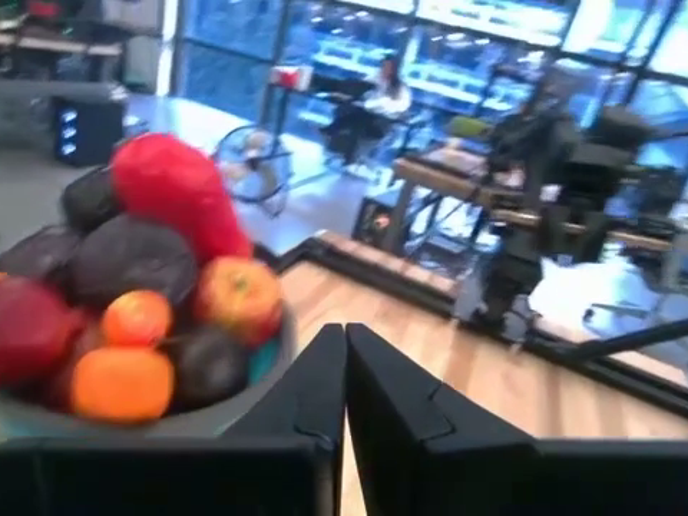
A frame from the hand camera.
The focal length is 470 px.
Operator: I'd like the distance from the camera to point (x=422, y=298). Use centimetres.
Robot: I'd estimate 86.4 centimetres.
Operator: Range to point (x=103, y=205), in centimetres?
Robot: 28.8 centimetres.
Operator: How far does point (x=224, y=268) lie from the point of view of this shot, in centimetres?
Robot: I'd estimate 28.2 centimetres.
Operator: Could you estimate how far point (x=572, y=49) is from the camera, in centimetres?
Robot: Somewhere near 390.8 centimetres.
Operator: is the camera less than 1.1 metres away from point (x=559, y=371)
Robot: yes
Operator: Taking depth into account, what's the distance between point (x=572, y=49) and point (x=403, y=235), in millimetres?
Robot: Best guess: 2671 millimetres.
